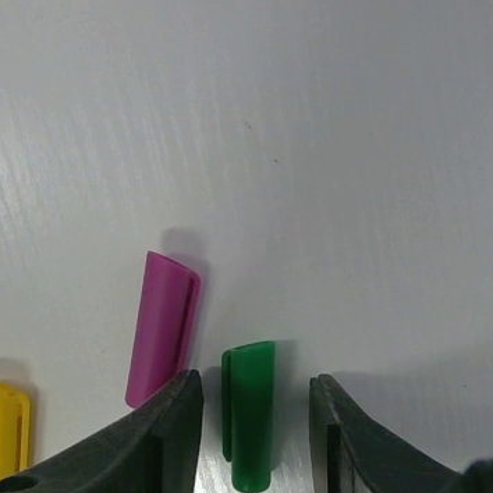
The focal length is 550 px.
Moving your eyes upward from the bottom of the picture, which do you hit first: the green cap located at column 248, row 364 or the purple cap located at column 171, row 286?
The green cap.
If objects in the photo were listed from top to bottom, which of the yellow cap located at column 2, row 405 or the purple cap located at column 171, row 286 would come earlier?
The purple cap.
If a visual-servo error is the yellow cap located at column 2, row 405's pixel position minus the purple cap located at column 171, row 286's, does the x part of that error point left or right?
Left.
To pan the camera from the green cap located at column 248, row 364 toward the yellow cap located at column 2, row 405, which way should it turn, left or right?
Left.
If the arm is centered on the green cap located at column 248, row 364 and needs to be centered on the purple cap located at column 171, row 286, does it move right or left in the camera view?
Left.
